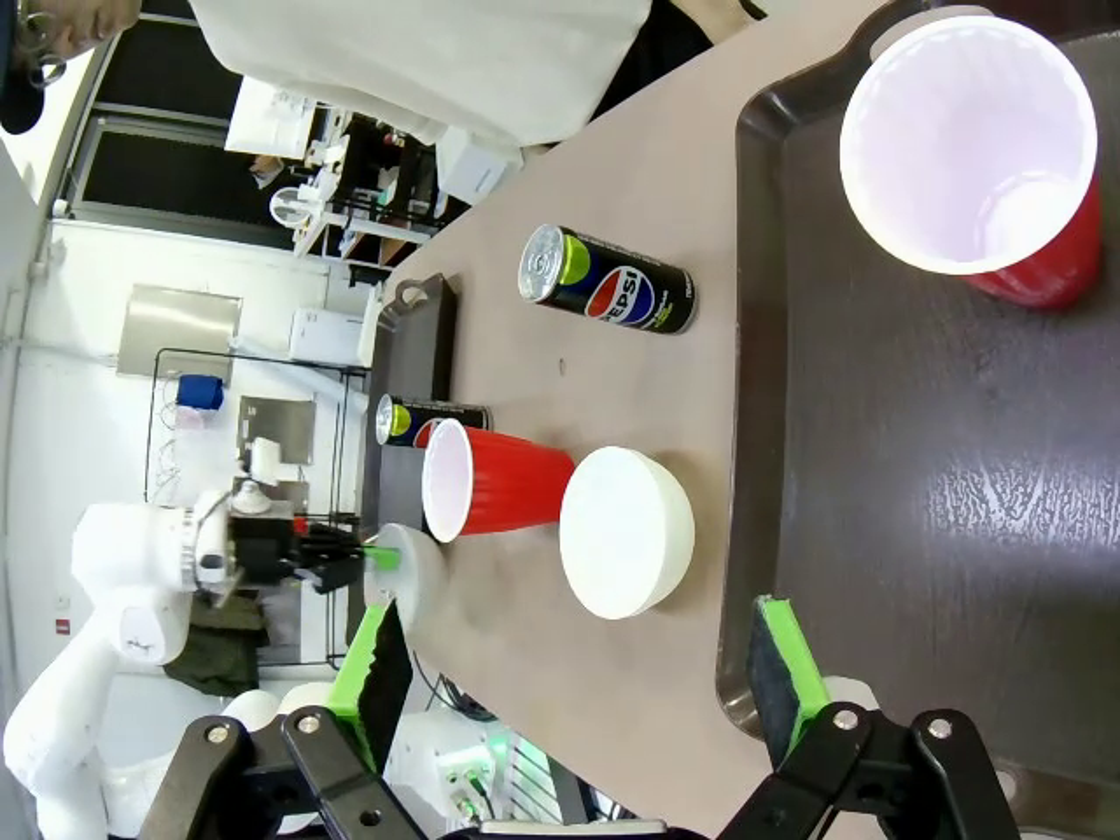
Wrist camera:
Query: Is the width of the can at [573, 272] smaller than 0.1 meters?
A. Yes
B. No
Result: A
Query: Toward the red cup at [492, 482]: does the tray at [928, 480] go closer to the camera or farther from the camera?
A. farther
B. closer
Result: A
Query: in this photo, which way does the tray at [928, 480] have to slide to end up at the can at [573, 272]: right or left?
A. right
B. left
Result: B
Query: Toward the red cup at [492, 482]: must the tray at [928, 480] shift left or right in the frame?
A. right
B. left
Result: B
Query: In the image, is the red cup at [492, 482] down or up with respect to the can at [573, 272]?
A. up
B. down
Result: B
